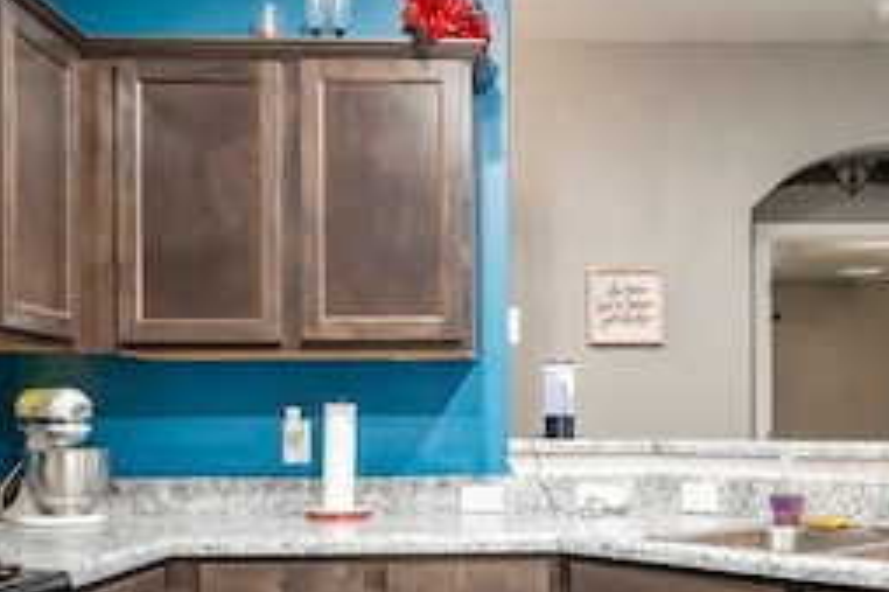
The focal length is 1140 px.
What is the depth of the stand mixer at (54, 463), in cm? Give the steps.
Opposite edges: (54, 386), (54, 525)
Physical size ≈ 34.8 cm
Size in pixels = 525 − 386 = 139 px
Depth = focal length × physical size / size in pixels = 1140 × 34.8 / 139 = 285.4 cm
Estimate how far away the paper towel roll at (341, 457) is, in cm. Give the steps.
Opposite edges: (339, 401), (339, 513)
Physical size ≈ 29.5 cm
Size in pixels = 513 − 401 = 112 px
Depth = focal length × physical size / size in pixels = 1140 × 29.5 / 112 = 300.3 cm
